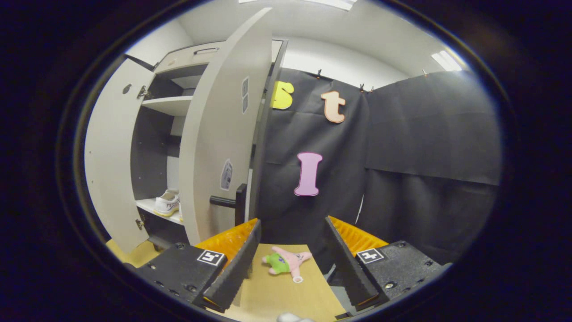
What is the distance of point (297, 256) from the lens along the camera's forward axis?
0.658 meters

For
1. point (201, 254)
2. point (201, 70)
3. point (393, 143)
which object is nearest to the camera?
point (201, 254)

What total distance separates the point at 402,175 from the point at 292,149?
2.418ft

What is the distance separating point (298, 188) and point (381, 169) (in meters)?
0.592

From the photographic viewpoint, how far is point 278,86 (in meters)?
0.874

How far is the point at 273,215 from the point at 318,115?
0.845 metres

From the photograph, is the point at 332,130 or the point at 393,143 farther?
the point at 332,130

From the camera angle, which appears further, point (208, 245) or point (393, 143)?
point (393, 143)

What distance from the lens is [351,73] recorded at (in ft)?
3.089

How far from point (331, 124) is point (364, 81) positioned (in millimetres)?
663

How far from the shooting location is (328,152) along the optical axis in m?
0.938

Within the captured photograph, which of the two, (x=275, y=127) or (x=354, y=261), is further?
(x=275, y=127)

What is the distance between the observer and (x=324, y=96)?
915mm

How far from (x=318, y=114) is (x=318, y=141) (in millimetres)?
224

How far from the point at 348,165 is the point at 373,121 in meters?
0.442

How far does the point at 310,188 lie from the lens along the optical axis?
37.00 inches

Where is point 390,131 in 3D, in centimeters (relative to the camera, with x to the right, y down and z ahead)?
(69.1, -25.1, 75.5)

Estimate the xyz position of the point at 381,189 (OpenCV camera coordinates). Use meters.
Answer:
(0.654, 0.199, 0.821)

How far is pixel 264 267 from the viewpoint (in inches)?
23.20

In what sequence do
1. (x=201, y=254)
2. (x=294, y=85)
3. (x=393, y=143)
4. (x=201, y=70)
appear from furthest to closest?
1. (x=294, y=85)
2. (x=393, y=143)
3. (x=201, y=70)
4. (x=201, y=254)

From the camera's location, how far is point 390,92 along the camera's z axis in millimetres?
708

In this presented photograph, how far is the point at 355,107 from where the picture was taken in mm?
937

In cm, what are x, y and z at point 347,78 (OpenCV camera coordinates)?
(52.1, -83.8, 93.8)
